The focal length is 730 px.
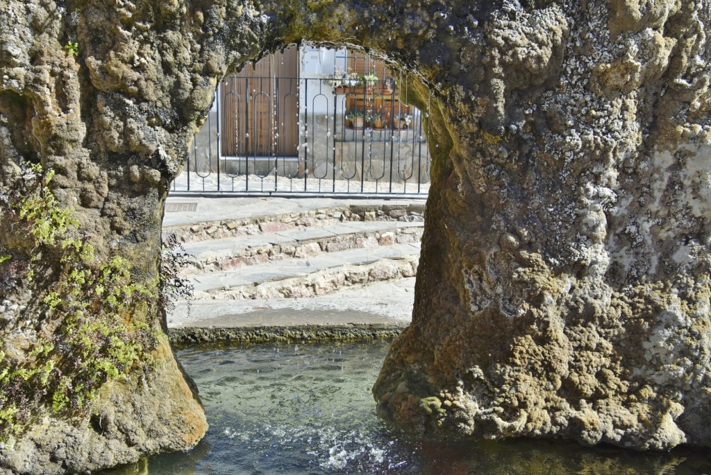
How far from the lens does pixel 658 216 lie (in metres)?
2.94

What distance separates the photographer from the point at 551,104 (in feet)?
9.14

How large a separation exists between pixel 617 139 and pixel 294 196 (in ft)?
16.6

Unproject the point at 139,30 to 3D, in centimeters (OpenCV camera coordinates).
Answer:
(-75, -71, 252)

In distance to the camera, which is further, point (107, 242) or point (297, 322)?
point (297, 322)

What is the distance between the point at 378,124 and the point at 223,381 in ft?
23.3

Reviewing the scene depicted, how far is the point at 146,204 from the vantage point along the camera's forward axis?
2.71 meters

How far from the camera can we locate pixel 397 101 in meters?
10.4

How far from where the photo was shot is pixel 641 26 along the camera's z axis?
271cm

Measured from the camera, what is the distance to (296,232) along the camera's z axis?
6.50 meters

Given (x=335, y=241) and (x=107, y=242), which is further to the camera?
(x=335, y=241)

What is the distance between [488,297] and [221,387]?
4.72 ft

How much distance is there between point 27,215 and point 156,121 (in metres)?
0.55

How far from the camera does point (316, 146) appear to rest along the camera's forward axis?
1077 cm

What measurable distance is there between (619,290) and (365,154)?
304 inches

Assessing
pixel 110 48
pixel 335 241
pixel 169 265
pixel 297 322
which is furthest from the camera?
pixel 335 241

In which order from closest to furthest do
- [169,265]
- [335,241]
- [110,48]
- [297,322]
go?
1. [110,48]
2. [169,265]
3. [297,322]
4. [335,241]

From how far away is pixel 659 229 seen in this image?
295cm

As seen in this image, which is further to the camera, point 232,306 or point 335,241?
point 335,241

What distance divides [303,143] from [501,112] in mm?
8280

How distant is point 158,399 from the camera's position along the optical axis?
278 cm

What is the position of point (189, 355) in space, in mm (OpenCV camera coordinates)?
(-914, 649, 4008)

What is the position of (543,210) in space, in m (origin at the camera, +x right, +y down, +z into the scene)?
(0.74, -0.11, 2.87)
